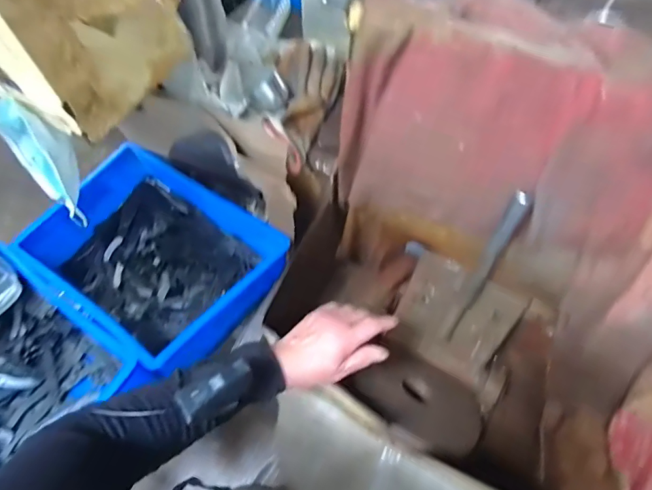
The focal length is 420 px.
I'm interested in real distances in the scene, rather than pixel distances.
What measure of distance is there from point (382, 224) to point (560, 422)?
36.3cm

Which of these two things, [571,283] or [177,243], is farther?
[177,243]

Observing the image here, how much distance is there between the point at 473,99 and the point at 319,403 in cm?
45.8

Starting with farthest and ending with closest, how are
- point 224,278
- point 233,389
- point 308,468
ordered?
point 224,278
point 308,468
point 233,389

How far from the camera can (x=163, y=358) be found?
2.006 feet

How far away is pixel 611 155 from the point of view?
443mm

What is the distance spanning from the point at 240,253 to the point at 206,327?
0.654 ft

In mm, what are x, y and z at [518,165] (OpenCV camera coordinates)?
(213, -88, 481)

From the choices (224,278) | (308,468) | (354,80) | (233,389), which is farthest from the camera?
(224,278)

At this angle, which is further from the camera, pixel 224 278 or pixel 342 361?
pixel 224 278

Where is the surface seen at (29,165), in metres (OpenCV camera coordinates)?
(-0.408, -0.109, 0.559)

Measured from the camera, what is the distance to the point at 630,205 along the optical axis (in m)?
0.448

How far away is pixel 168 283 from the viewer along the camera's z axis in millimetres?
796

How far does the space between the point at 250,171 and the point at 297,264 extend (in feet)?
0.553

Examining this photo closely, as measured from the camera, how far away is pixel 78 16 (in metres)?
0.396

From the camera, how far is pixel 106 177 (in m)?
0.814

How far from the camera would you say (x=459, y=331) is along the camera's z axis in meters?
0.642

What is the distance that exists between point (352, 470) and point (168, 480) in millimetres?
862

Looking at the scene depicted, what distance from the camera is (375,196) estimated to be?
0.580 meters

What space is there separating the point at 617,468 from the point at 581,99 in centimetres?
40.2

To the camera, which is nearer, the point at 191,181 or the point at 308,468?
the point at 308,468

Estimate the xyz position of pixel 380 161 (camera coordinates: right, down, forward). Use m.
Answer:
(0.069, -0.106, 0.542)

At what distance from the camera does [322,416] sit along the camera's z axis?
0.625 meters
